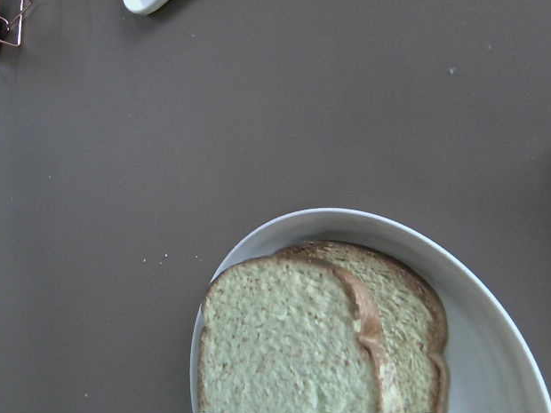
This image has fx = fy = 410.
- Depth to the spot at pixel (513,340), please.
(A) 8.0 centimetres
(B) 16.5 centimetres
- B
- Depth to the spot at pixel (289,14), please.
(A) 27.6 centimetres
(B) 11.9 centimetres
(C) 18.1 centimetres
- A
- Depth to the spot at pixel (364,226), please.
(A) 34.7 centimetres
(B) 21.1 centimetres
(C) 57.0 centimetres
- B
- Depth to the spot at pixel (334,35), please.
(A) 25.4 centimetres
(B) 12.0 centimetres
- A
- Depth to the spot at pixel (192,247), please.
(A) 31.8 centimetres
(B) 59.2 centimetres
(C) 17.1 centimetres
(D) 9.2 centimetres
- A
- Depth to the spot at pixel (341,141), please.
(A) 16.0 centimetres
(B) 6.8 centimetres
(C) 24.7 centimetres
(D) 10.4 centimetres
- C
